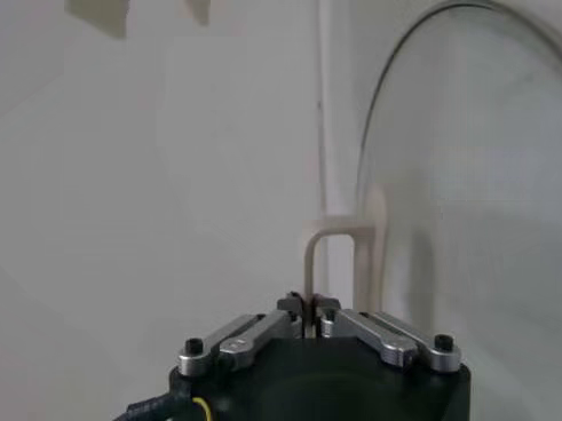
Is the point at 338,165 located more distant from the camera compared to the point at 466,309?
A. No B. Yes
-> B
depth of the point at 14,109
A. 0.505 meters B. 1.213 meters C. 0.782 meters D. 1.880 meters
-> A
Compute the depth of the point at 38,56 in camera coordinates.
A. 0.284 meters B. 0.496 meters C. 0.867 meters
-> B
